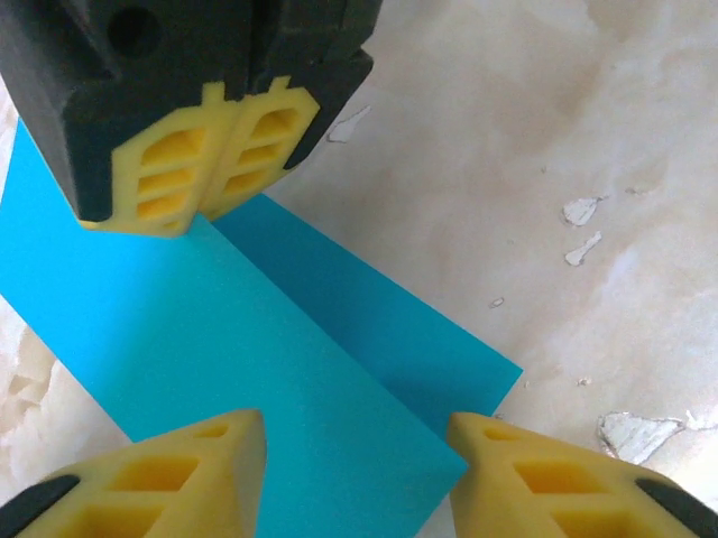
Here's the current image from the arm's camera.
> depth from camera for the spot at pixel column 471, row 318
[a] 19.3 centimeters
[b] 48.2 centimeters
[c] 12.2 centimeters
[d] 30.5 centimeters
c
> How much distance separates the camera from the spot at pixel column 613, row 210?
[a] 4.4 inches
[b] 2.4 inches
a
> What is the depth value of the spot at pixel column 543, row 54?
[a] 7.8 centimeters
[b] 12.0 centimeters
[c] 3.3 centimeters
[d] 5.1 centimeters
b
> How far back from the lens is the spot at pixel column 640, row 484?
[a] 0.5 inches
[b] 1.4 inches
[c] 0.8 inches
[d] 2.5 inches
d
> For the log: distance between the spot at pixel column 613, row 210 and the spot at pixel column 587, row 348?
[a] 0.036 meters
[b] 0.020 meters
a
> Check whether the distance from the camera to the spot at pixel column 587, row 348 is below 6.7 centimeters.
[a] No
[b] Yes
a
